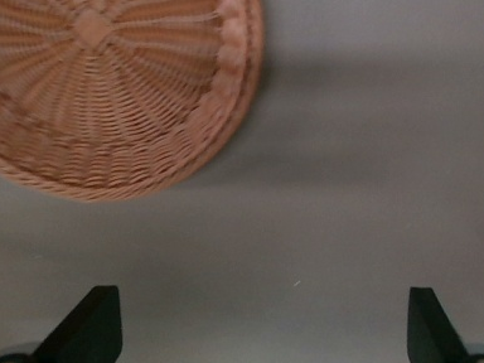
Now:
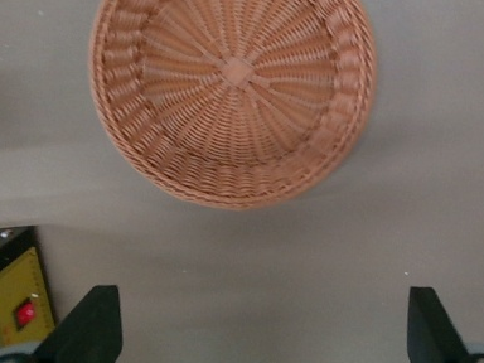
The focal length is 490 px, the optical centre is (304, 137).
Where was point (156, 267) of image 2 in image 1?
[6, 249]
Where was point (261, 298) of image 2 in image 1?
[129, 293]
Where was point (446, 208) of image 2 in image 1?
[350, 217]
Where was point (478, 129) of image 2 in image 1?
[395, 129]
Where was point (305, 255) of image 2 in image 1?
[181, 252]
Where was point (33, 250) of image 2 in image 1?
out of view
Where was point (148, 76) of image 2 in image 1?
out of view
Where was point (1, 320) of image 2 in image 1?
out of view
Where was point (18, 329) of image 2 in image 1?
out of view
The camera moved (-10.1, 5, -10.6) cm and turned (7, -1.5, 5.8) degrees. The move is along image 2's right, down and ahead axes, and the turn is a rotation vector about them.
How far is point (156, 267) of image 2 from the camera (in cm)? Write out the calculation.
Same point in image 1: (6, 249)
Lens distortion: small
With the camera's turn undone = (6, 249) rotated by (-7, 1.5, -5.8) degrees = (28, 342)
Parallax in x = 28 - 156 = -128 px
Pixels from centre = 28 - 304 = -276 px
Depth = (focal length × move right - pixels from centre × move ahead) / parallax = (490 × (-10.1) - (-276) × (-10.6)) / (-128) = (-4949 - 2925.6) / (-128) = -7874.6 / (-128) = 61.5 cm
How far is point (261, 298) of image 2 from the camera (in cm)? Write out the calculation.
Same point in image 1: (129, 293)
Lens distortion: small
With the camera's turn undone = (129, 293) rotated by (-7, 1.5, -5.8) degrees = (155, 377)
Parallax in x = 155 - 261 = -106 px
Pixels from centre = 155 - 304 = -149 px
Depth = (focal length × move right - pixels from centre × move ahead) / parallax = (490 × (-10.1) - (-149) × (-10.6)) / (-106) = (-4949 - 1579.4) / (-106) = -6528.4 / (-106) = 61.6 cm
